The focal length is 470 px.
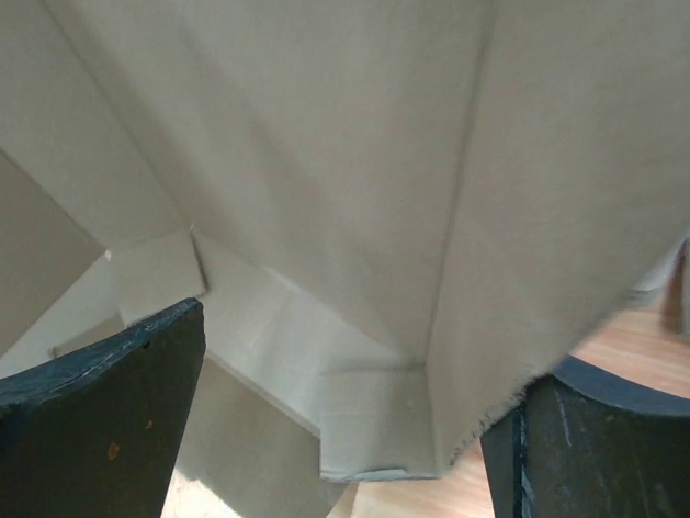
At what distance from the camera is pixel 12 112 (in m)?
0.219

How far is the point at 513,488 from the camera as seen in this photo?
10.0cm

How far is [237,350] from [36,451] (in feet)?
0.712

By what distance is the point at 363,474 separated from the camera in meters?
0.246

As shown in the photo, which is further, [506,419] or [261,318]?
[261,318]

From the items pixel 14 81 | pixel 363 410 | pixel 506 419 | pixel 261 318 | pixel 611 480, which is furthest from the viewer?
pixel 261 318

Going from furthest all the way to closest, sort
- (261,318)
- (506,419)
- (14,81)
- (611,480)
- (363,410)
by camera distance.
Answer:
(261,318) > (363,410) > (14,81) > (506,419) > (611,480)

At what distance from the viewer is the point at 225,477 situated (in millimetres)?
259

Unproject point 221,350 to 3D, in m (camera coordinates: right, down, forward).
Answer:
(-0.076, 0.056, 0.289)

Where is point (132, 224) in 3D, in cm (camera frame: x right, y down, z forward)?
(-14.0, -2.3, 31.1)

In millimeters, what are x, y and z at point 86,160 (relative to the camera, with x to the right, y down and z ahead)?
(-143, -54, 259)

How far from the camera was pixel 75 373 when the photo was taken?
8.8 cm

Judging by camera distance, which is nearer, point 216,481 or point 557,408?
point 557,408

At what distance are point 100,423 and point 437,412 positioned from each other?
175 millimetres

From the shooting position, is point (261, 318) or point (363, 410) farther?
point (261, 318)

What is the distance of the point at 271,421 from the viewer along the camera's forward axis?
266mm

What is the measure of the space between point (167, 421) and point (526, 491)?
3.41 inches

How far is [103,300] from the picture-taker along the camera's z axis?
0.315m

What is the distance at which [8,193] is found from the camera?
245mm

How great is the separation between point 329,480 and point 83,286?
0.684 feet

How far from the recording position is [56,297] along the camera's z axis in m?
0.312

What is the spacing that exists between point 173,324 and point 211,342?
17.5 centimetres

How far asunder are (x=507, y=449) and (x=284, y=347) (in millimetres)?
192
